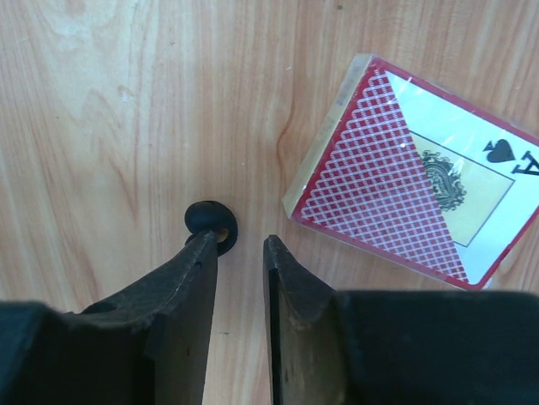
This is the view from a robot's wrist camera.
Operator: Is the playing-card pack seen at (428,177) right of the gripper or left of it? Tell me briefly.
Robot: My answer: right.
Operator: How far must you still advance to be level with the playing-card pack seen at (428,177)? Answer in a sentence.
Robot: It's 1.1 centimetres.
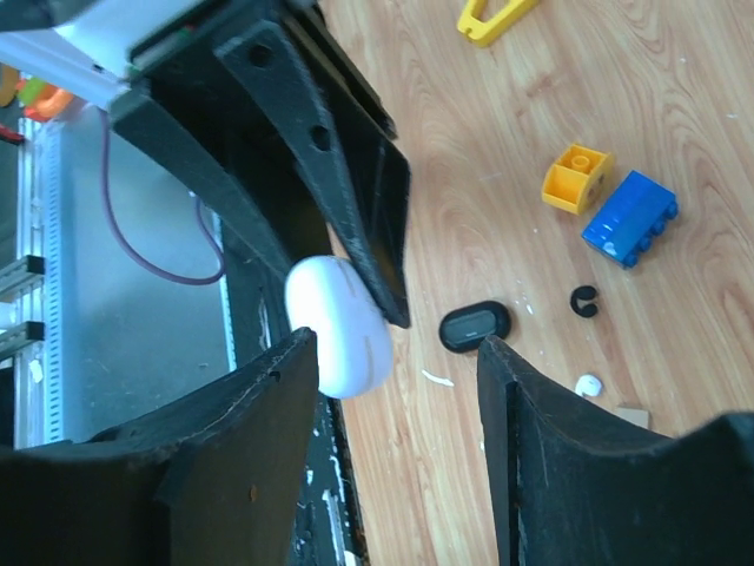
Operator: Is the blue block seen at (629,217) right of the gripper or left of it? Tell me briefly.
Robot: My answer: right.
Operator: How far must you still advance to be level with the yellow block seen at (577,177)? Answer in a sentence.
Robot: It's 23.1 centimetres.
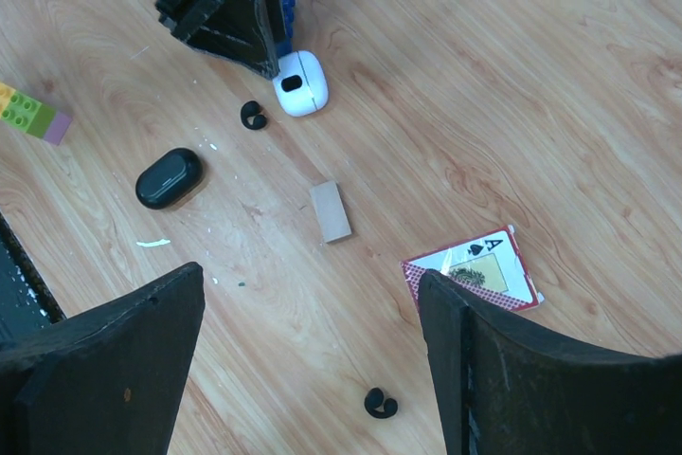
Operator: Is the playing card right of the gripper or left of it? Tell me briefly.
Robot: My answer: right.
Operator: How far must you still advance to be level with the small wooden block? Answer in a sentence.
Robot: It's 15.1 centimetres.
